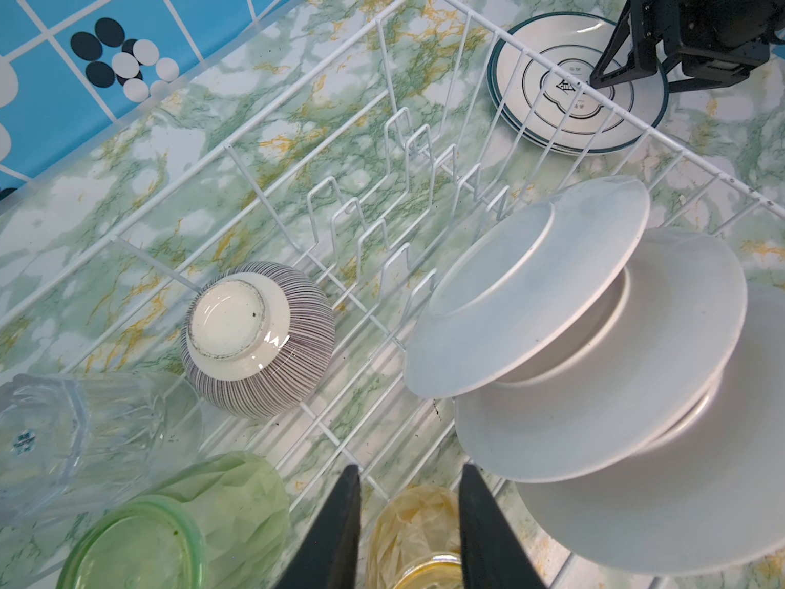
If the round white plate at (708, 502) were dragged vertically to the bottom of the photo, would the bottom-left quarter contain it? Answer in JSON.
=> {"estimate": "no"}
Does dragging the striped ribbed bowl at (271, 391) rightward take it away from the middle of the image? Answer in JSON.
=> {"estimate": "no"}
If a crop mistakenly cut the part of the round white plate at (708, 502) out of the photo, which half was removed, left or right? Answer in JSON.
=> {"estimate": "right"}
